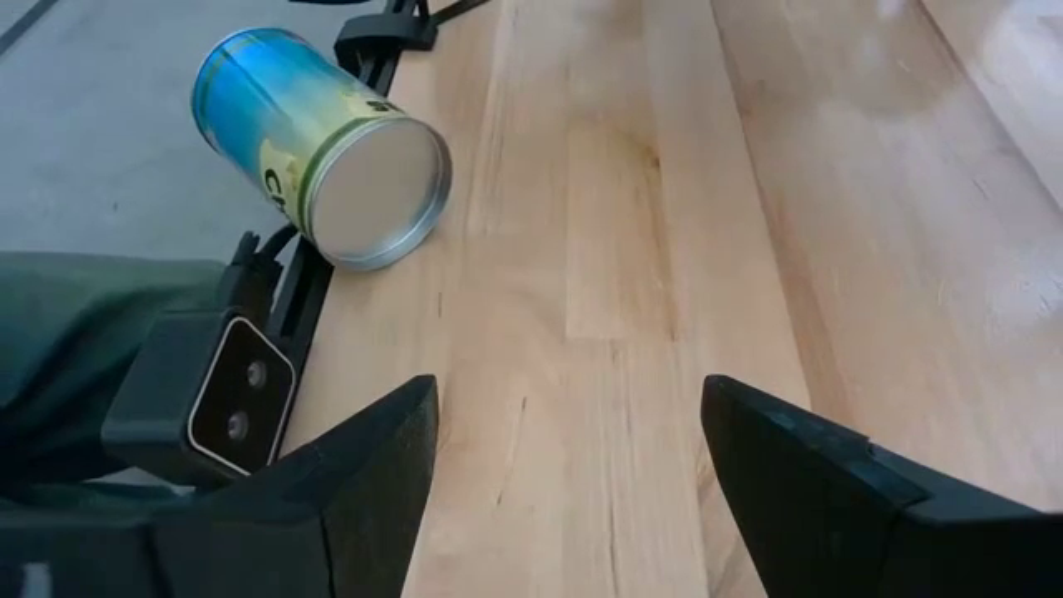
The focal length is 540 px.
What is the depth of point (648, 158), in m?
0.275
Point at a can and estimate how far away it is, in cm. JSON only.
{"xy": [344, 160], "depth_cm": 19.7}
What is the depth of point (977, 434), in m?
0.194
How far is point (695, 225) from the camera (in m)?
0.250
